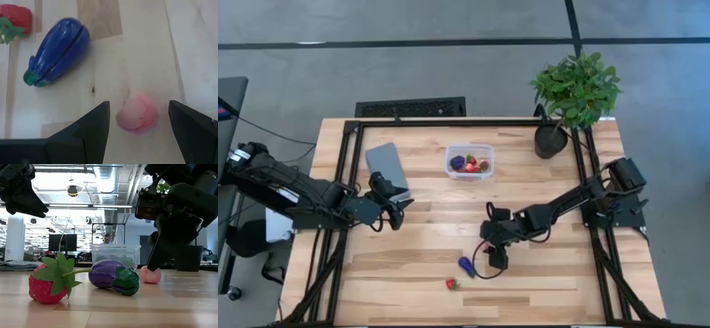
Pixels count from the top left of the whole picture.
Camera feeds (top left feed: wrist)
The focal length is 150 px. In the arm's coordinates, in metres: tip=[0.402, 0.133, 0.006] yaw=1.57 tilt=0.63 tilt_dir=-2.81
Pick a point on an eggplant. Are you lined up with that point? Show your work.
Eggplant: pixel (60, 50)
Spot straight below the gripper: (141, 106)
Offset right in the image ≈ -0.065 m
Offset up in the image ≈ 0.046 m
Image right, in the arm's axes = (cos(yaw), sin(yaw)) = (cos(1.57), sin(1.57)) = (0.001, 1.000)
Image up, in the arm's axes = (-sin(yaw), cos(yaw)) = (-1.000, 0.001)
Move = offset right × image right + offset up × image up = -0.065 × (0.001, 1.000) + 0.046 × (-1.000, 0.001) = (-0.046, -0.065) m
New position = tip + move = (0.402, 0.133) + (-0.046, -0.065) = (0.356, 0.068) m
Distance to move = √((-0.046)² + (-0.065)²) = 0.080 m
Lined up (within 0.02 m)? 0.080 ≥ 0.02, so no
